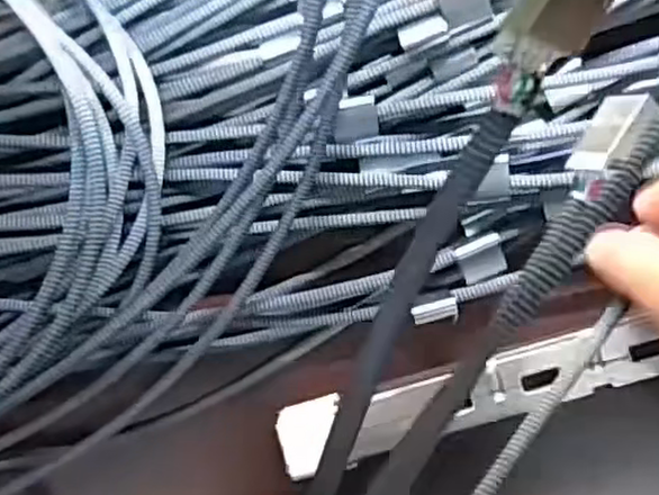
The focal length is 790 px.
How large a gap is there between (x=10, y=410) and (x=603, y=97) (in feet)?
0.661

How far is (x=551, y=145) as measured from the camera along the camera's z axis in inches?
9.88

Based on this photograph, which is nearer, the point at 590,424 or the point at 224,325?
the point at 224,325

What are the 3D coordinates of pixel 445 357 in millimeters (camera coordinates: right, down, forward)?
(39, 36, 261)

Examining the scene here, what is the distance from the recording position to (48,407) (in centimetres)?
24.1

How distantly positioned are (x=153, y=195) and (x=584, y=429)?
0.741 feet

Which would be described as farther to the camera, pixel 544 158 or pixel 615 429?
pixel 615 429

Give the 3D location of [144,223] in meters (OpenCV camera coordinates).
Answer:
(-0.054, -0.007, 0.234)

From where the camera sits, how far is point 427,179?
0.827ft

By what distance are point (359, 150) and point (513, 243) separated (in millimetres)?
57

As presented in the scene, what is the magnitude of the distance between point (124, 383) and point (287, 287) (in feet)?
0.194

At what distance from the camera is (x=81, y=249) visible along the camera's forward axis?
225 millimetres

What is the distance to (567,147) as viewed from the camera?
0.824 feet

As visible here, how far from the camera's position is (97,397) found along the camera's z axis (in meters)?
0.249

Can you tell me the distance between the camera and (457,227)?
0.252m

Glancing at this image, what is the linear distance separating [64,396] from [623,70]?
19.8 centimetres

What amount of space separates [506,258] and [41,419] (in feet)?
0.499

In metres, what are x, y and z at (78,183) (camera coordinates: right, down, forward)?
(-0.070, -0.018, 0.222)

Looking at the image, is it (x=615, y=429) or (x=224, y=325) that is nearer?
(x=224, y=325)

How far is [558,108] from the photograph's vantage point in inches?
9.75

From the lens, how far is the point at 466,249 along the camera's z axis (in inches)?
9.75
